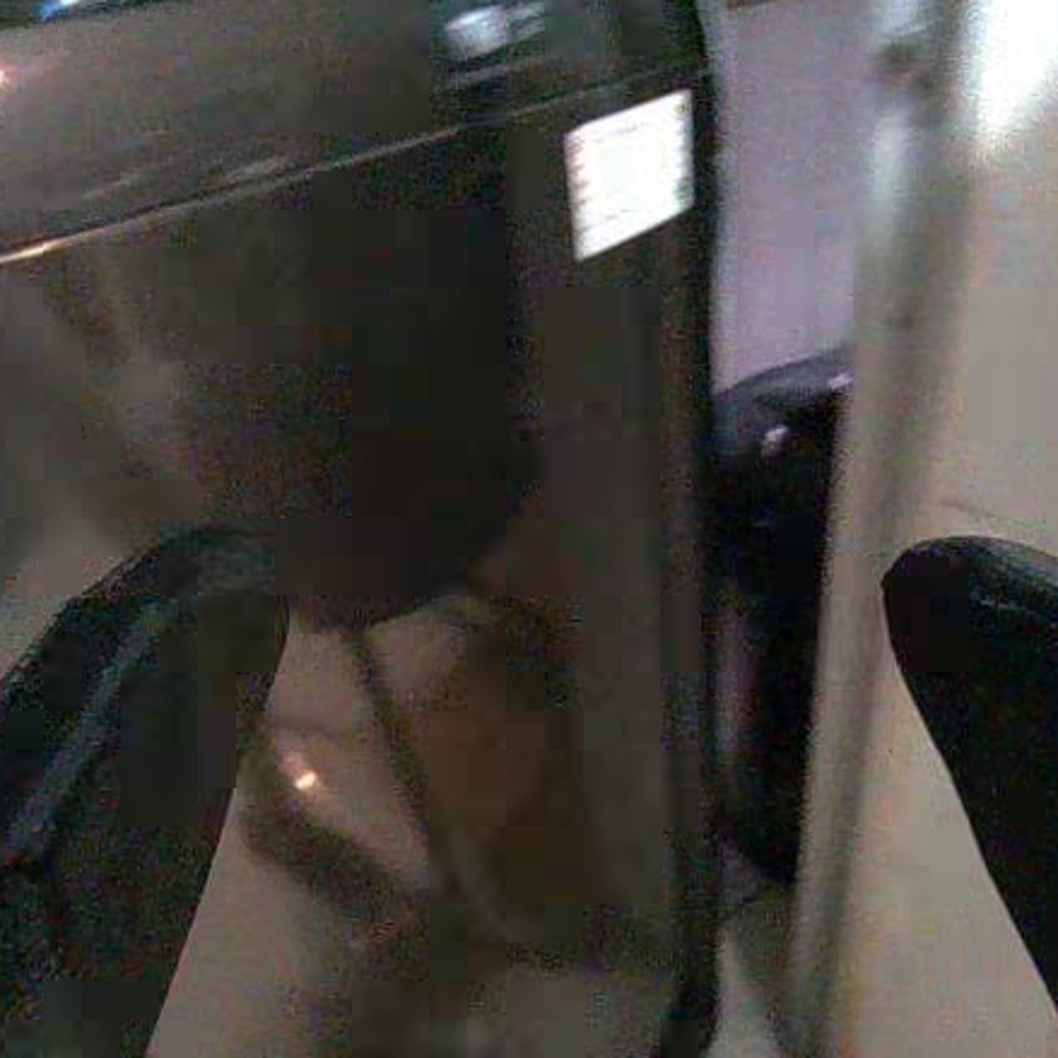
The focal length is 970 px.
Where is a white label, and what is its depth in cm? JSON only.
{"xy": [627, 174], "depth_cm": 37.6}
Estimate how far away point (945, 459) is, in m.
0.352
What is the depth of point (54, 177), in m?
0.239
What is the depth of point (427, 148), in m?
0.309
